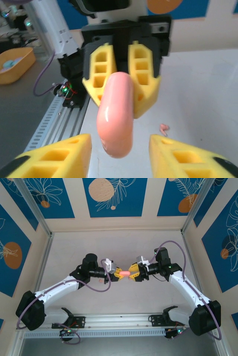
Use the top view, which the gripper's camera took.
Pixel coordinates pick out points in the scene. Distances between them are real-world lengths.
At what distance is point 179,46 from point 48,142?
28.12 inches

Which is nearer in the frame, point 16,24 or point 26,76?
point 26,76

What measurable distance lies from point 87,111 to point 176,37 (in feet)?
1.85

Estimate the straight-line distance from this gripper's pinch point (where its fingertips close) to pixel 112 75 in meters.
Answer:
0.04

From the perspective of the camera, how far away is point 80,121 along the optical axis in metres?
0.43

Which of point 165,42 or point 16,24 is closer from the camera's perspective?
point 165,42

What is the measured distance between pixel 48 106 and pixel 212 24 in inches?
30.67

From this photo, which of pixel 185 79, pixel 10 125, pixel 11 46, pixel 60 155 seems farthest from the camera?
pixel 11 46

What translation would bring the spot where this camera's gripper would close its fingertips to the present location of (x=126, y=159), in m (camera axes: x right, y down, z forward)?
(0.017, 0.128, 0.236)

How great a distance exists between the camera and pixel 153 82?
0.381ft

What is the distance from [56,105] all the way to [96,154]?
0.23 meters

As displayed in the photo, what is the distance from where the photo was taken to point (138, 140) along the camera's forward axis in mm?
362

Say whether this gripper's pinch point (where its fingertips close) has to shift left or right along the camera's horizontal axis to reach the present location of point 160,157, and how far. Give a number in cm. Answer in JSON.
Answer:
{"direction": "right", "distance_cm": 1.9}

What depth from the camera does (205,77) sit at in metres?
0.52

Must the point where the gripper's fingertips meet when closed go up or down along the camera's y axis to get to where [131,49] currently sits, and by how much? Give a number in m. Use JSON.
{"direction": "up", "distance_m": 0.069}

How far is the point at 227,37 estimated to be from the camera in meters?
0.70

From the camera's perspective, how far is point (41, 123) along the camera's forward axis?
1.444ft

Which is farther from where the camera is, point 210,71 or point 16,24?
point 16,24

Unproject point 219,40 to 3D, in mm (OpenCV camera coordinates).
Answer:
(500, -240, 714)

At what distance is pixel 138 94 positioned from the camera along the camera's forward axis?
11.4cm

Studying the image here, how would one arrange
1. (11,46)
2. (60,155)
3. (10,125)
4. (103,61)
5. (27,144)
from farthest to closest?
(11,46) > (10,125) > (27,144) > (103,61) > (60,155)

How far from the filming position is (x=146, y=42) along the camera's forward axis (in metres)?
0.13

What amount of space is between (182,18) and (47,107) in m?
0.68

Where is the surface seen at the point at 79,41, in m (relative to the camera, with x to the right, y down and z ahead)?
(-0.201, -0.246, 0.751)

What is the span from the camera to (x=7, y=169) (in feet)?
0.18

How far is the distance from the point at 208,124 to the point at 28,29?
49.42 inches

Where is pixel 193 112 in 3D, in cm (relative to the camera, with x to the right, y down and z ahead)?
(21.1, 6.7, 40.9)
